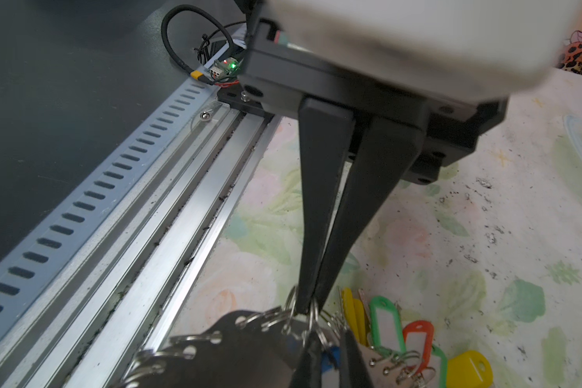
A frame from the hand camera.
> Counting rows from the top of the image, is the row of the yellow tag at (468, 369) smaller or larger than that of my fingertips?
Larger.
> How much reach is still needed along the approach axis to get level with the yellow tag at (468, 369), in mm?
48 millimetres.
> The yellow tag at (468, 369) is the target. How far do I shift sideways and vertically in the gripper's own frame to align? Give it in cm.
Right by 9.7 centimetres and down by 9.3 centimetres.
